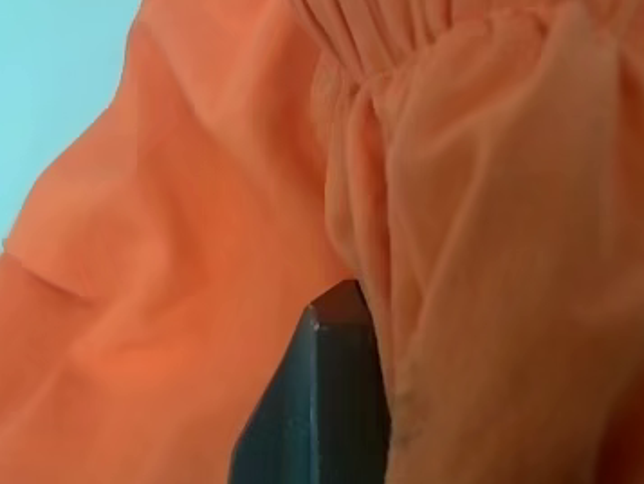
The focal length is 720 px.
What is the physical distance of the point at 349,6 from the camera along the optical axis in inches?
3.11

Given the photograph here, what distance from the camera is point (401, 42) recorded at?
0.08m

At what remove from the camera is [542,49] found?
0.07m

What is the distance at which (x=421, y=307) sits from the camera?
0.06 meters

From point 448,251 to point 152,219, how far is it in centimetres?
7.7

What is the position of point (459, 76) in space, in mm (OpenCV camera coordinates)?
(13, -15, 66)

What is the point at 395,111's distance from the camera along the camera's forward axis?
0.07 m

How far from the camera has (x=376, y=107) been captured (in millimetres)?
76

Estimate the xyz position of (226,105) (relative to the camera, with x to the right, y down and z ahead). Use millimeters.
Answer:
(-16, -22, 118)

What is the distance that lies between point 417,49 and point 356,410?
0.04 m

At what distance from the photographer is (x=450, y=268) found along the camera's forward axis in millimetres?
61

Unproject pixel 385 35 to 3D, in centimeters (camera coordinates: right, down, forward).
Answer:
(0.7, -2.2, 7.7)

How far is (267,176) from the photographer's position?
0.12m

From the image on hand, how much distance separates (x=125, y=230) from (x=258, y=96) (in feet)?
0.12

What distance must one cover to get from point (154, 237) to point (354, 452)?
0.07m

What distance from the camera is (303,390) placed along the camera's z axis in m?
0.07

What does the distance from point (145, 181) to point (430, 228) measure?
3.02 inches
